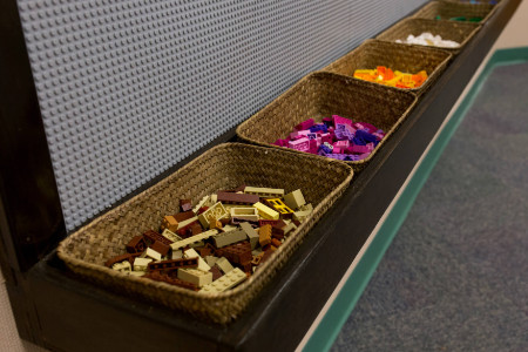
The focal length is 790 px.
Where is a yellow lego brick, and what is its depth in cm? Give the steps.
Location: (193, 239)
Edges: (170, 246), (217, 230)
Span in the image = sqrt((217 - 170)^2 + (246 - 230)^2) = 50 px
Physical span ≈ 4.6 cm
Depth = focal length * physical span / span in the image = 790 * 4.6 / 50 = 72.7 cm
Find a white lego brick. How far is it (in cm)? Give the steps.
Location: (225, 282)
Edges: (200, 291), (244, 272)
Span in the image = sqrt((244 - 200)^2 + (291 - 272)^2) = 48 px
Physical span ≈ 4.2 cm
Depth = focal length * physical span / span in the image = 790 * 4.2 / 48 = 69.1 cm
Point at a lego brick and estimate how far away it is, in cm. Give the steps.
Location: (173, 264)
Edges: (147, 266), (197, 262)
Span in the image = sqrt((197 - 147)^2 + (266 - 262)^2) = 50 px
Physical span ≈ 4.5 cm
Depth = focal length * physical span / span in the image = 790 * 4.5 / 50 = 71.1 cm
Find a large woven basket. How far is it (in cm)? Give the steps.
Location: (196, 188)
Edges: (76, 272), (349, 167)
Span in the image = sqrt((349 - 76)^2 + (272 - 167)^2) = 292 px
Physical span ≈ 27.7 cm
Depth = focal length * physical span / span in the image = 790 * 27.7 / 292 = 74.9 cm
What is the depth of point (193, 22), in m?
0.785
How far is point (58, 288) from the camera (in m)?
0.645
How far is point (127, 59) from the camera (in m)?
0.714
